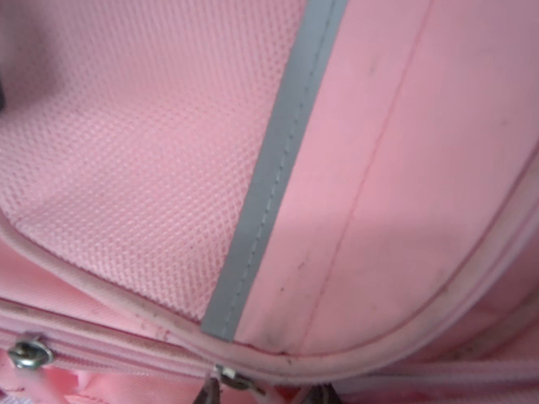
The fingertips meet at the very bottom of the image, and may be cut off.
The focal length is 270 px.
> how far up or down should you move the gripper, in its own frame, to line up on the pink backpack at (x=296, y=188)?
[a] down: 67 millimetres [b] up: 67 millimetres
b
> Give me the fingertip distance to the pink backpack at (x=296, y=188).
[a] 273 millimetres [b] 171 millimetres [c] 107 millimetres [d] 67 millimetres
d
